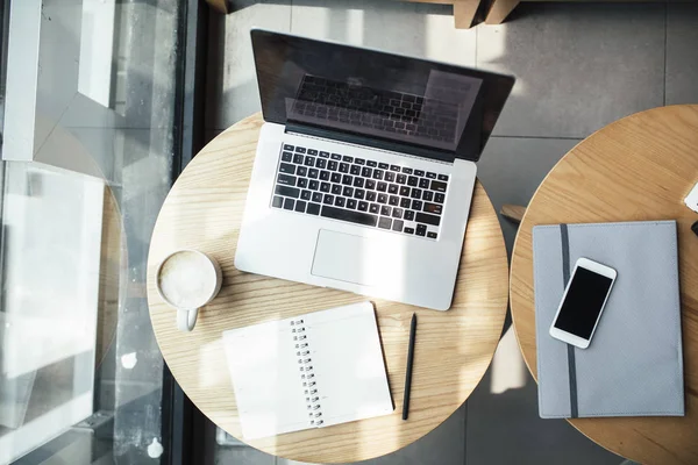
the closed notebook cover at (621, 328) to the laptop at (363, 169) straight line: 47.9cm.
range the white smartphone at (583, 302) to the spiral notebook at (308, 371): 44.9cm.
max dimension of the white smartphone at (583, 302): 13.4cm.
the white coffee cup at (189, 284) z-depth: 118.7cm.
